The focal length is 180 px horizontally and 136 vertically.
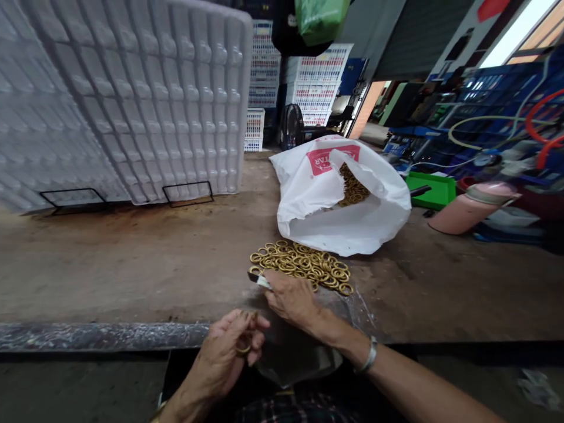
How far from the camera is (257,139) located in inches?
100.95

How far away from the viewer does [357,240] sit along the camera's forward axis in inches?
20.43

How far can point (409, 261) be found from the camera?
1.631 feet

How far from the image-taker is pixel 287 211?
0.485 m

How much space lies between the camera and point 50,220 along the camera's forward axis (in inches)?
17.75

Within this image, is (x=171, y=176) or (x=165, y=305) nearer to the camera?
(x=165, y=305)

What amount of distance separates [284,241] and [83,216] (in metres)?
0.636

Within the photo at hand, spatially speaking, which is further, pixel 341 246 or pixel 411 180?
pixel 411 180

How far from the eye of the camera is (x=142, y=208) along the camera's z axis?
1.803 ft

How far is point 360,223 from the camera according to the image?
0.566m

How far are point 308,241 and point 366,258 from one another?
0.142 meters

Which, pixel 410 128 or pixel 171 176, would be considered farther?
pixel 410 128

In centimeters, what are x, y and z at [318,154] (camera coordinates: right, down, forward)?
(10.5, -23.4, 58.8)

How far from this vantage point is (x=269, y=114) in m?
3.414

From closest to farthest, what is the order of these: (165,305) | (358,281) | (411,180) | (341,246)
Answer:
(165,305)
(358,281)
(341,246)
(411,180)

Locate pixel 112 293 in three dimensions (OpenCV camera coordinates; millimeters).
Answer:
(-327, 213, 303)

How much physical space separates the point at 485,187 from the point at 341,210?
31.9 cm

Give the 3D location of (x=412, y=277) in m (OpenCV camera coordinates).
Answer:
(0.277, 0.191, 0.456)

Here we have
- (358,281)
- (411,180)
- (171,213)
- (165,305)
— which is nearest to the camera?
(165,305)

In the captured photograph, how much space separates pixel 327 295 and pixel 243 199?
17.60 inches

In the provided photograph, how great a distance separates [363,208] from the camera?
1.989 feet

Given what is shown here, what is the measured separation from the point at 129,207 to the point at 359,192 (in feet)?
2.715

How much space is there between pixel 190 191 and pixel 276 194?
0.316 meters
